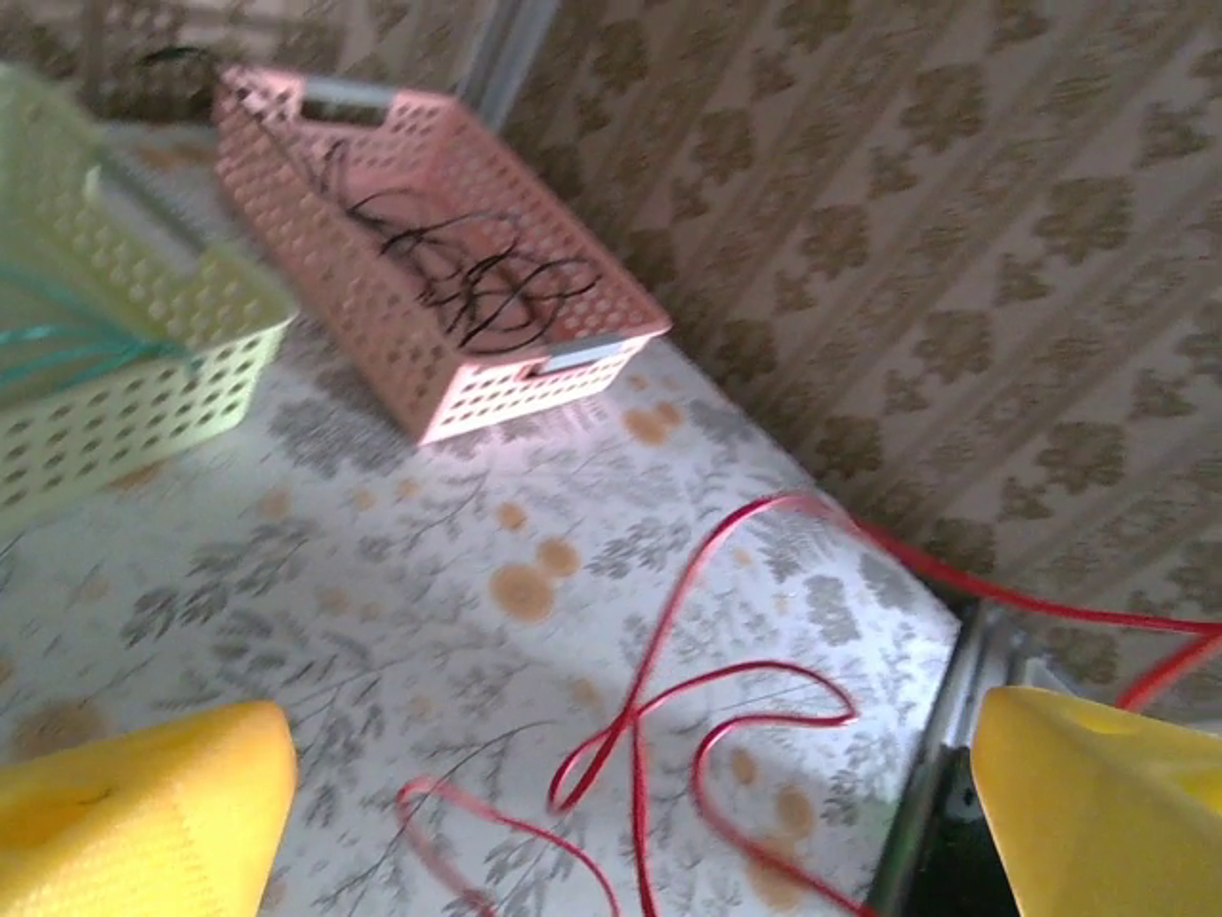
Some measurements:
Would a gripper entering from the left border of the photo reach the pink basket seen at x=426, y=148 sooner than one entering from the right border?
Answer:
yes
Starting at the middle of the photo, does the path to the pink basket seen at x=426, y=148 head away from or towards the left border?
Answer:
towards
